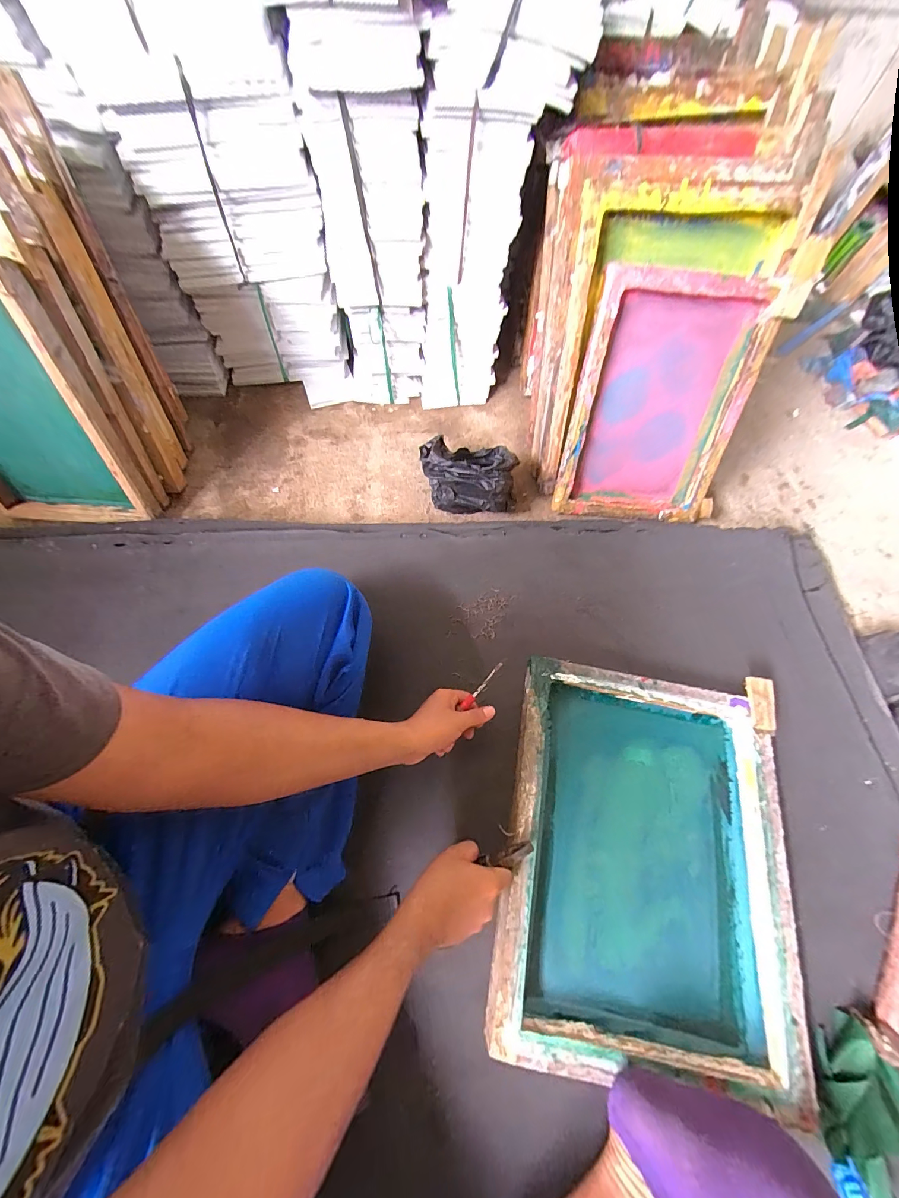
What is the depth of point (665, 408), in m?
0.68
